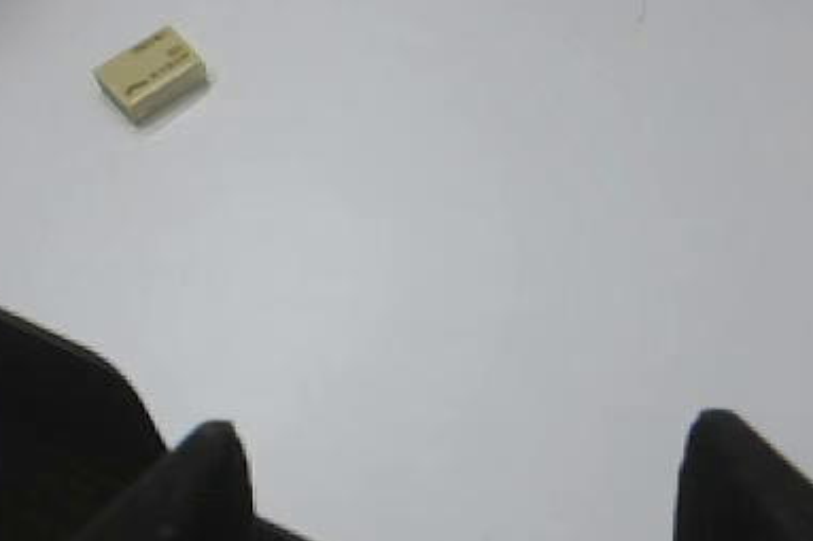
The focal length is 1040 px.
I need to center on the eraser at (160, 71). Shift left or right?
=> Left
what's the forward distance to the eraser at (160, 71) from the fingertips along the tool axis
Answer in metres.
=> 0.266 metres
